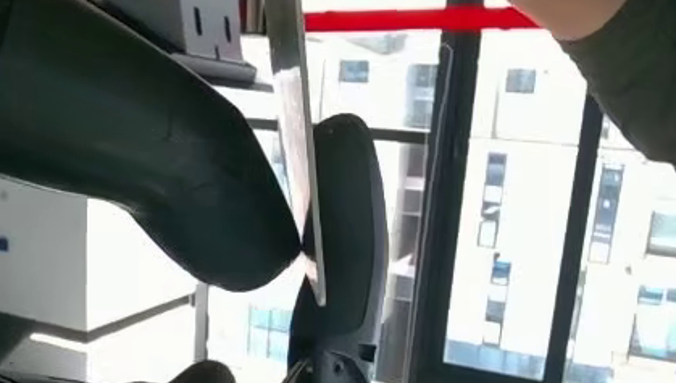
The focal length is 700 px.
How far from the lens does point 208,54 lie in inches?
52.20

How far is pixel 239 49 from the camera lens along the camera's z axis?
56.18 inches

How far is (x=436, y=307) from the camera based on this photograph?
367.9 centimetres

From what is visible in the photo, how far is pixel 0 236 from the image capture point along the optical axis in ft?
10.165

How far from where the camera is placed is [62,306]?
3026 millimetres
